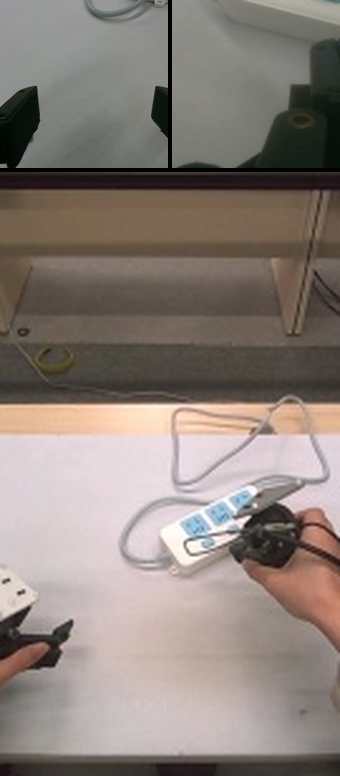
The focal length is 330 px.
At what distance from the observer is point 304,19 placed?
0.459 feet

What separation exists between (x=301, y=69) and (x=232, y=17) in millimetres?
42

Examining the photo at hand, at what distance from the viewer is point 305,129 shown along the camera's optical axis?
6.9cm

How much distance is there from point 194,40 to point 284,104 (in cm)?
5.5

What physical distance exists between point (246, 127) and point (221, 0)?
2.31 inches

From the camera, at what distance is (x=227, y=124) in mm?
159

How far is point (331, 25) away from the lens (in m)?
0.137

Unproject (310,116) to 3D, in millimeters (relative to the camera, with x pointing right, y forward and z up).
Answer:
(12, 73, -7)

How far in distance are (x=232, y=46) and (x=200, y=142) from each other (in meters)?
0.047

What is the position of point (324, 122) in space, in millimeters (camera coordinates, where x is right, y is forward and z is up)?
(14, 70, -8)

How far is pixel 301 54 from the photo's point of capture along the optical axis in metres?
0.163

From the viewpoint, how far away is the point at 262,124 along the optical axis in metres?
0.157

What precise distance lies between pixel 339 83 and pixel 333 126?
11 mm

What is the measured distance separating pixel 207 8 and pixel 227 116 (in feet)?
0.187

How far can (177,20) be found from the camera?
0.570 ft

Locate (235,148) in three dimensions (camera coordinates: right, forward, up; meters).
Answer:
(-0.008, 0.156, -0.029)

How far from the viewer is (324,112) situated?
77mm

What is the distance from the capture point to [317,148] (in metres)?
0.063
